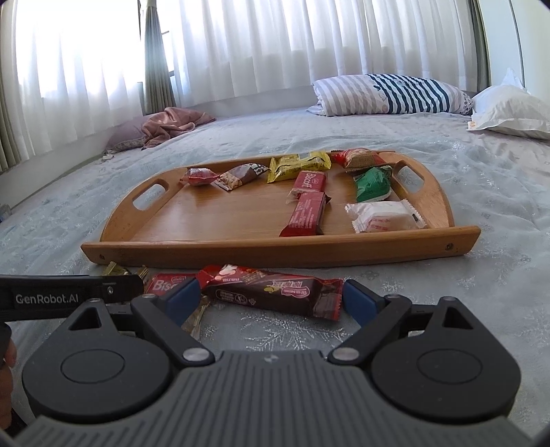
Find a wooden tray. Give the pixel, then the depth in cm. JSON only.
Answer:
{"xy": [240, 248], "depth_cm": 18.7}

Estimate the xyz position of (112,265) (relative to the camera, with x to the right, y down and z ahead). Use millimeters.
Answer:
(-154, 44, 210)

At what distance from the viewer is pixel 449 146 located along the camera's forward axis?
416mm

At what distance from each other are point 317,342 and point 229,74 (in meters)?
1.769

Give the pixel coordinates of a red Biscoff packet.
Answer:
[165,285]

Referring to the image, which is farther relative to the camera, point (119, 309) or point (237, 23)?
point (237, 23)

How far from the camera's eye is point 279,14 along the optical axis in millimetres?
1265

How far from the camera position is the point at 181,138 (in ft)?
3.382

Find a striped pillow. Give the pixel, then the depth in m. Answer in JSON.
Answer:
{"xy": [389, 95], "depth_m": 1.040}

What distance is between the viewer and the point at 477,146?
385mm

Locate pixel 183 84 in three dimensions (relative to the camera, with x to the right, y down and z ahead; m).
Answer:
(-0.635, -0.966, 1.562)

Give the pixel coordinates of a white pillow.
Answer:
(511,110)

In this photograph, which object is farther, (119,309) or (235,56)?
(235,56)

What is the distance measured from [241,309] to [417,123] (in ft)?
3.106

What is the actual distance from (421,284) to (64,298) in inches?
8.51

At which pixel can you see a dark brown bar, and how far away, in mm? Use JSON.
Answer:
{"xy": [272, 293], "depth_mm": 148}

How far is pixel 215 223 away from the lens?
10.27 inches

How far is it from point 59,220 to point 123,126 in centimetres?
109.2

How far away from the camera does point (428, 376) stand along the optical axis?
0.140ft

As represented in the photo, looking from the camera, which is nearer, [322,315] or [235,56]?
[322,315]

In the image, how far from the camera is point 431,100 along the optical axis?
1.028 meters

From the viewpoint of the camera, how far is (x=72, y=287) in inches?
3.93
